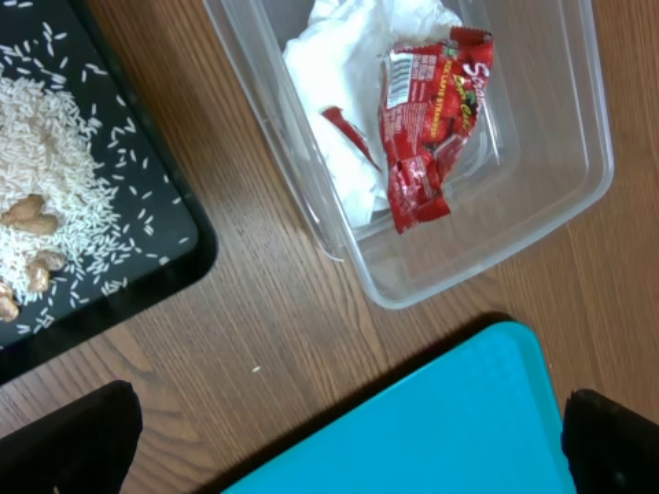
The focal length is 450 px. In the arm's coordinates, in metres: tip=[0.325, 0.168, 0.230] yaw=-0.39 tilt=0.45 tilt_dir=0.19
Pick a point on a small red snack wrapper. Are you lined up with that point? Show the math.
Small red snack wrapper: pixel (435, 73)
Going straight down, the gripper lands at: (225, 228)
Offset right in the picture ~ 0.119 m
Offset up in the picture ~ 0.099 m
Picture right, in the arm's axes = (cos(yaw), sin(yaw)) = (cos(-0.39), sin(-0.39)) = (0.925, -0.380)
Picture up, in the arm's axes = (-sin(yaw), cos(yaw)) = (0.380, 0.925)
Move = offset right * picture right + offset up * picture up = 0.119 * (0.925, -0.380) + 0.099 * (0.380, 0.925) = (0.148, 0.046) m
Target = tip + move = (0.325, 0.168) + (0.148, 0.046) = (0.473, 0.214) m
Distance to move = sqrt(0.148**2 + 0.046**2) = 0.155 m
Lined up (within 0.02 m)? 0.155 >= 0.02, so no
